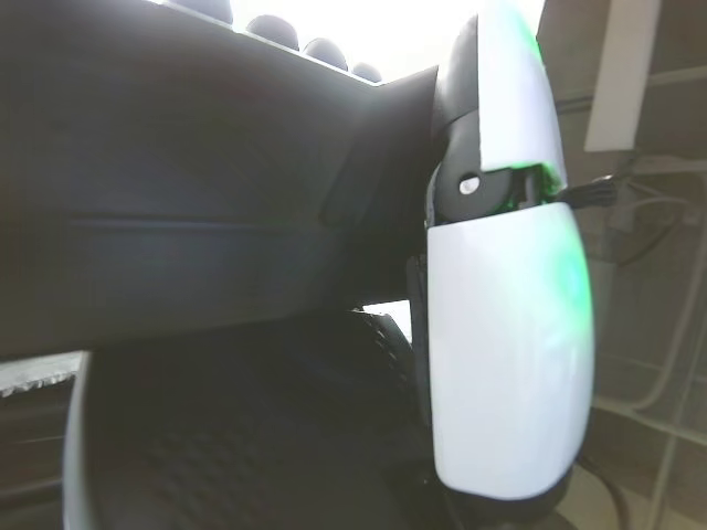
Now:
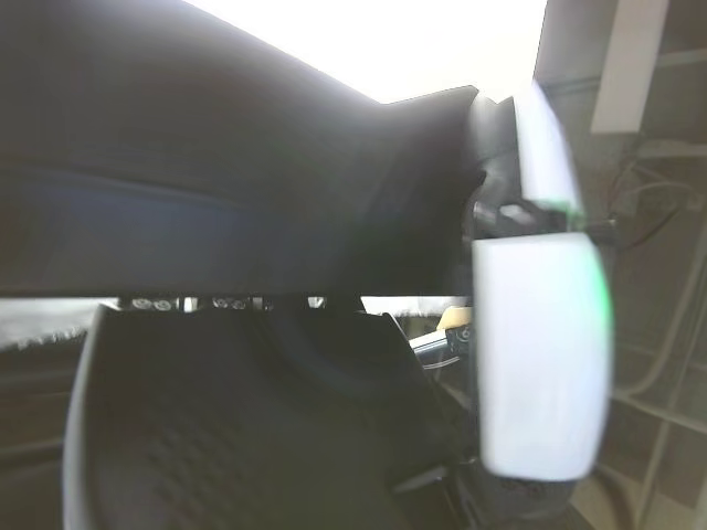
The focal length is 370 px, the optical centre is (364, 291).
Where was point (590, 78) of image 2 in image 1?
[583, 99]
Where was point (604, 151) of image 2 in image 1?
[600, 168]
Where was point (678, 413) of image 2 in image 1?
[685, 428]
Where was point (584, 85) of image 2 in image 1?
[577, 105]
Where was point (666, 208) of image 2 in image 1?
[663, 222]
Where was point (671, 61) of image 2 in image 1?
[661, 79]
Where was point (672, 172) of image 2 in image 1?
[667, 187]
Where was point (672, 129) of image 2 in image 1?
[665, 145]
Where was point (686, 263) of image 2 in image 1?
[686, 276]
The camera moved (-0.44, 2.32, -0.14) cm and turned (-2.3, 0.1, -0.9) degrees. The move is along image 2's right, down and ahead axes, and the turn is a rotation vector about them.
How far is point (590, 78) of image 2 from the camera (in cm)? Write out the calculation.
Same point in image 1: (583, 99)
Lens distortion: small
With the camera's turn undone = (583, 99) rotated by (2.3, -0.1, 0.9) degrees = (590, 84)
Parallax in y = 84 - 78 = 6 px, too small to triangulate
Estimated depth ≈ 161.3 cm
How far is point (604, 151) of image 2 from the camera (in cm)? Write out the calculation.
Same point in image 1: (600, 168)
Lens distortion: small
With the camera's turn undone = (600, 168) rotated by (2.3, -0.1, 0.9) degrees = (604, 155)
Parallax in y = 155 - 151 = 4 px, too small to triangulate
Estimated depth ≈ 163.6 cm
